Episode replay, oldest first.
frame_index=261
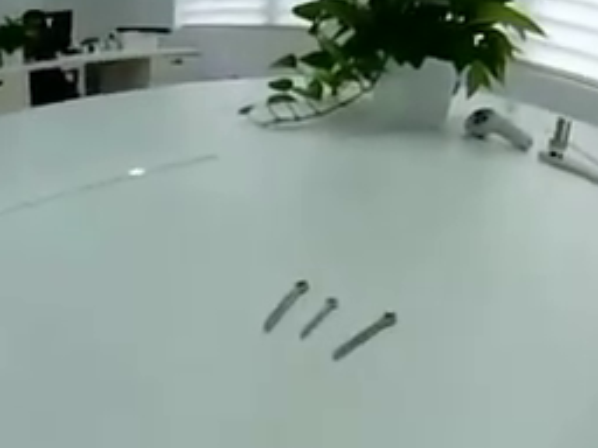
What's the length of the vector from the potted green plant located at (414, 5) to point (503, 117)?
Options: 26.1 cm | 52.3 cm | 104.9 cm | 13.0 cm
26.1 cm
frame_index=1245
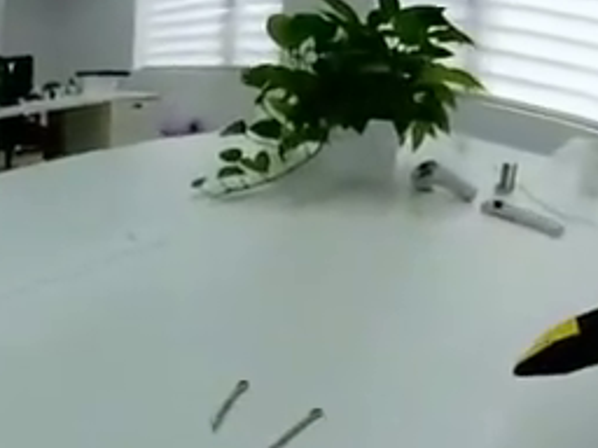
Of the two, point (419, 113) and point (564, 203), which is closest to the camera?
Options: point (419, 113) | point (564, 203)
point (419, 113)
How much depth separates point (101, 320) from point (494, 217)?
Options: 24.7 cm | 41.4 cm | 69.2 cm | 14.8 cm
41.4 cm
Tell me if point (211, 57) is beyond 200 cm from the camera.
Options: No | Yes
Yes
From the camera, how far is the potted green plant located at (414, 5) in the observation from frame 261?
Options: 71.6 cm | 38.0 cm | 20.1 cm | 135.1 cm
71.6 cm
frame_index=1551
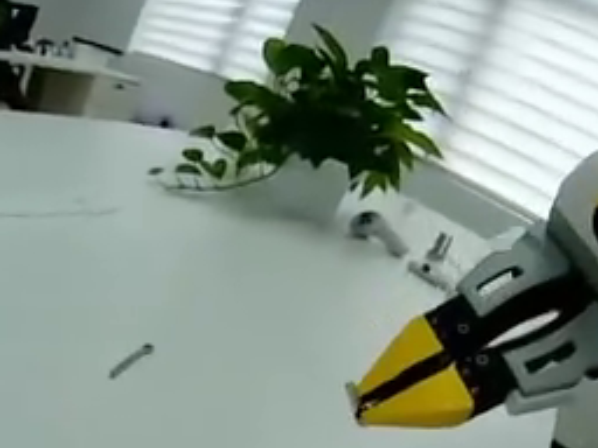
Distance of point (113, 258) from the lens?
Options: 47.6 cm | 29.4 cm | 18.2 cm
47.6 cm
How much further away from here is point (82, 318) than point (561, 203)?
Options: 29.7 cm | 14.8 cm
14.8 cm
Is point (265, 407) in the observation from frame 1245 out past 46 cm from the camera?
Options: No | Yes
No
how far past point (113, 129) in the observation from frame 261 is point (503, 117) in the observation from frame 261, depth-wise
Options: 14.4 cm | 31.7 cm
14.4 cm
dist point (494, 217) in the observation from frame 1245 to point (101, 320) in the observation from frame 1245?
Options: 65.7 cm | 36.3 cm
65.7 cm
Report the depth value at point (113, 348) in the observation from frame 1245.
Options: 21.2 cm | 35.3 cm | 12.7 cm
35.3 cm
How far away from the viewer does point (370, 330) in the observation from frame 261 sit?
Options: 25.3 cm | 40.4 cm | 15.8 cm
25.3 cm
